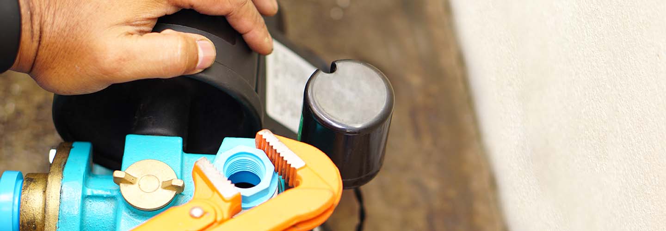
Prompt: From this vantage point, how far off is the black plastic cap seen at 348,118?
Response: 50.3 cm

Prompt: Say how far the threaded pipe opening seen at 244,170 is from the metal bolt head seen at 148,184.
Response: 5.9 cm

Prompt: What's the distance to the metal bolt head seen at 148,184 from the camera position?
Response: 47.8 cm

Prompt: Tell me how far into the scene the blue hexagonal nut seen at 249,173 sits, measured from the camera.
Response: 48.8 cm

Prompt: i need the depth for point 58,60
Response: 50.1 cm

